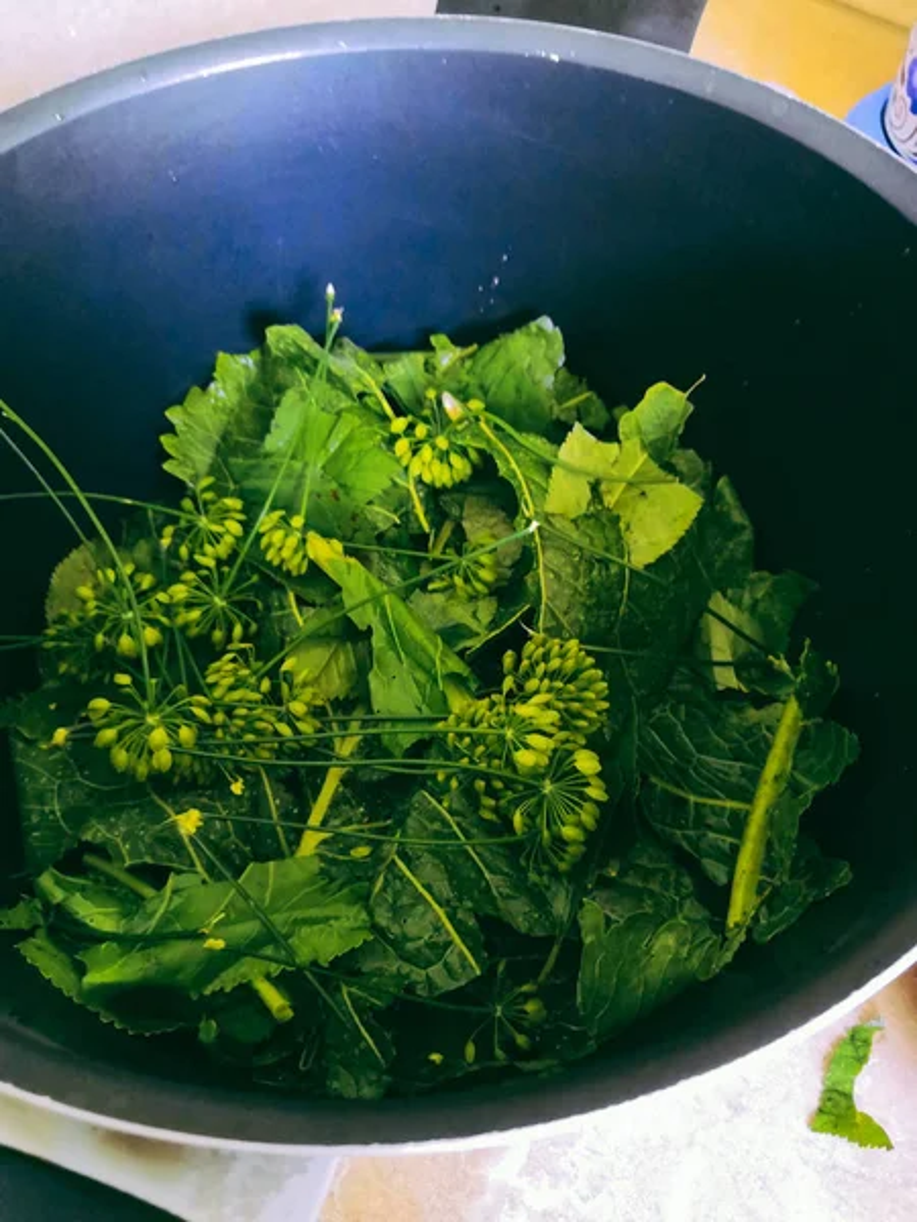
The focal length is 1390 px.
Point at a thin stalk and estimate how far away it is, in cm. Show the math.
Location: (388, 593)
Opposite edges: (257, 671), (528, 526)
Span in pixels = sqrt((528 - 257)^2 + (671 - 526)^2) = 307 px
Actual span ≈ 9.0 cm
Distance = focal length * actual span / span in pixels = 1390 * 9.0 / 307 = 40.7 cm
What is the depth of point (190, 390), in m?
0.46
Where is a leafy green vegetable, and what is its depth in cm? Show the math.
Location: (227, 931)
Opposite edges: (86, 966), (363, 899)
Span in pixels = sqrt((363 - 86)^2 + (966 - 899)^2) = 285 px
Actual span ≈ 7.6 cm
Distance = focal length * actual span / span in pixels = 1390 * 7.6 / 285 = 37.1 cm
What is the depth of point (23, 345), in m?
0.40
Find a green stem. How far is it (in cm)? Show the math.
Location: (763, 815)
Opposite edges: (732, 929), (795, 697)
Span in pixels = sqrt((795 - 732)^2 + (929 - 697)^2) = 240 px
Actual span ≈ 6.6 cm
Distance = focal length * actual span / span in pixels = 1390 * 6.6 / 240 = 38.2 cm
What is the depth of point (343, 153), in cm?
41.6
